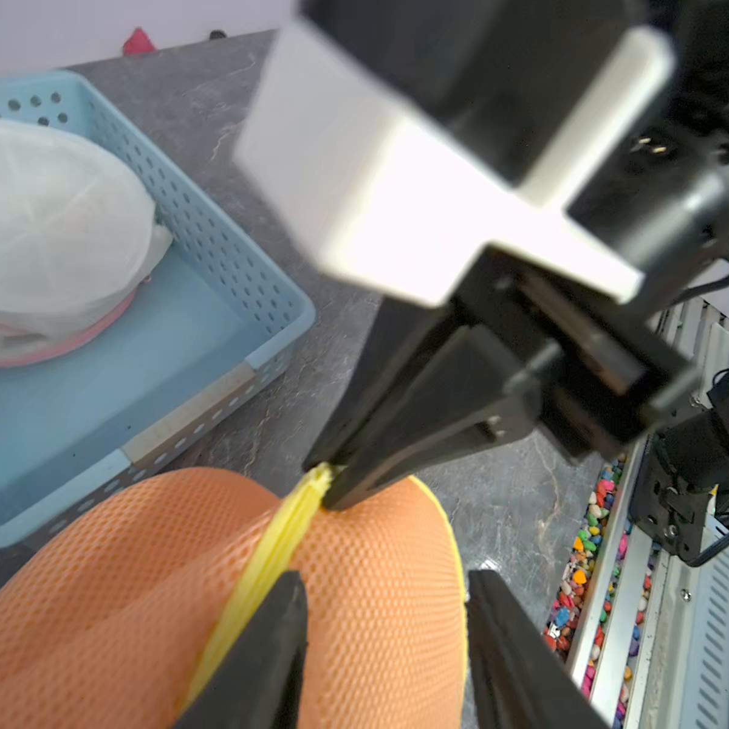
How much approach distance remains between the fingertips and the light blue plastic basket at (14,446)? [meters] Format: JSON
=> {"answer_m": 0.150}
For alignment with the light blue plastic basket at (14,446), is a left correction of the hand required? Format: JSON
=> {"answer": true}
